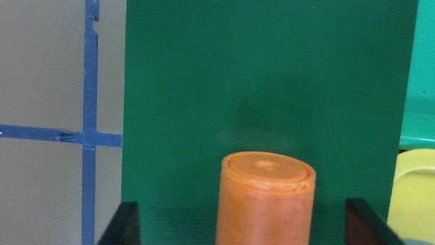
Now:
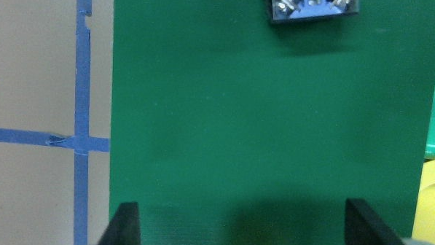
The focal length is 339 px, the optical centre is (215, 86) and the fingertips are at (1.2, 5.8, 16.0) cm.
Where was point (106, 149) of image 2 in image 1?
[113, 144]
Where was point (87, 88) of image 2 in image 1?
[95, 88]
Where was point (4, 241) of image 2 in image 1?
[15, 234]
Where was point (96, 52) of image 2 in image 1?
[104, 55]
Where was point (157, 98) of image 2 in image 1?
[168, 89]
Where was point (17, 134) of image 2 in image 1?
[28, 131]
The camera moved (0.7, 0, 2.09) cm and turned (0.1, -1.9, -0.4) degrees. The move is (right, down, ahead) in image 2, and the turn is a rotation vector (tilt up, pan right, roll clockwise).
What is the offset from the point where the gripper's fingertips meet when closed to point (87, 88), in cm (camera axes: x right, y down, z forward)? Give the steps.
Same point in image 1: (95, 88)
Lens distortion: small
With the camera's turn undone = (95, 88) rotated by (-0.1, 1.9, 0.4) degrees = (107, 88)
Parallax in x = 107 - 87 = 20 px
Pixels from centre = 107 - 215 = -108 px
Depth = (focal length * move right - pixels from centre * move ahead) / parallax = (339 * 0.7 - (-108) * 2.09) / 20 = (237.3 - (-225.72)) / 20 = 463.02 / 20 = 23.2 cm
Right of the camera = (x - centre x) * depth / focal length = (87 - 215) * 23.2 / 339 = -8.8 cm
Down from the camera = (y - centre y) * depth / focal length = (88 - 86) * 23.2 / 339 = 0.1 cm
Offset = (right, down, depth) - fingertips = (-8.8, 0.1, 23.2) - (1.2, 5.8, 16.0) = (-10.0, -5.7, 7.2) cm
Between the fingers? no
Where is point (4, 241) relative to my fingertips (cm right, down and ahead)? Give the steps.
Same point in image 1: (15, 234)
Lens distortion: small
With the camera's turn undone = (15, 234) rotated by (-0.1, 1.9, 0.4) degrees = (29, 231)
Parallax in x = 29 - 4 = 25 px
Pixels from centre = 29 - 215 = -186 px
Depth = (focal length * move right - pixels from centre * move ahead) / parallax = (339 * 0.7 - (-186) * 2.09) / 25 = (237.3 - (-388.74)) / 25 = 626.04 / 25 = 25.0 cm
Right of the camera ~ -15.6 cm
Down from the camera ~ 11.6 cm
Offset = (right, down, depth) - fingertips = (-15.6, 11.6, 25.0) - (1.2, 5.8, 16.0) = (-16.8, 5.8, 9.0) cm
Between the fingers? no
